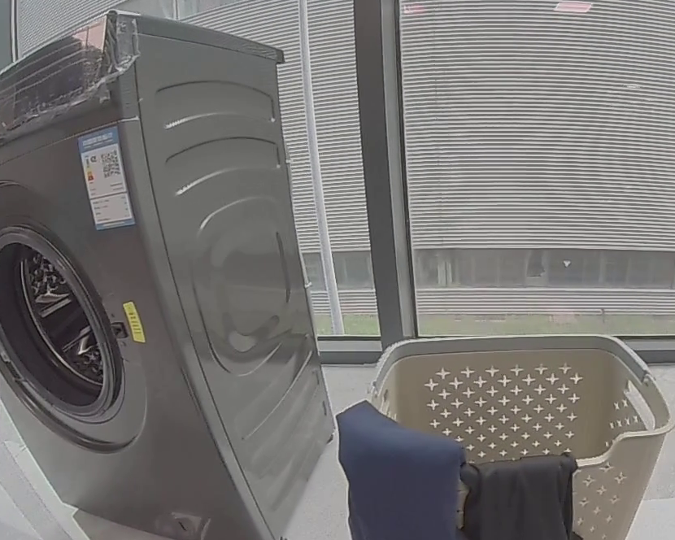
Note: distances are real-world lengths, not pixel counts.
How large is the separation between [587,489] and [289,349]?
0.570 metres

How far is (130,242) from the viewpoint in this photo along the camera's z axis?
0.503 metres

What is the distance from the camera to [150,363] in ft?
1.837

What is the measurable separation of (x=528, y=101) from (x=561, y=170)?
0.205 metres

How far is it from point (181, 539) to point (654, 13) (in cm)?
161.4

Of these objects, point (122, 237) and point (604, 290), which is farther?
point (604, 290)

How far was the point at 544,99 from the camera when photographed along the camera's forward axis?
97.9 cm

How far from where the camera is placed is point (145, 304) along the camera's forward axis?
528 millimetres

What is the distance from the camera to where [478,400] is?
641 mm

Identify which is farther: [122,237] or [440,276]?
[440,276]

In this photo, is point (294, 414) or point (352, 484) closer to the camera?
point (352, 484)

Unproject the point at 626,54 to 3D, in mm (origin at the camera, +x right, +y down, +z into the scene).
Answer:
(688, -594, 866)

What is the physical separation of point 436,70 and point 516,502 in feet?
3.373

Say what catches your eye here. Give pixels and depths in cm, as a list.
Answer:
- laundry basket (527, 401): 61.9 cm

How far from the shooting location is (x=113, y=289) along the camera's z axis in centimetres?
53.9

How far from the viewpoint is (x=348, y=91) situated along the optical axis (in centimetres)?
111.0

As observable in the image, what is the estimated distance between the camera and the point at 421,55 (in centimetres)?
105.0

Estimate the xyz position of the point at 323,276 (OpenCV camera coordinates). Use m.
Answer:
(-0.044, 0.020, 1.330)
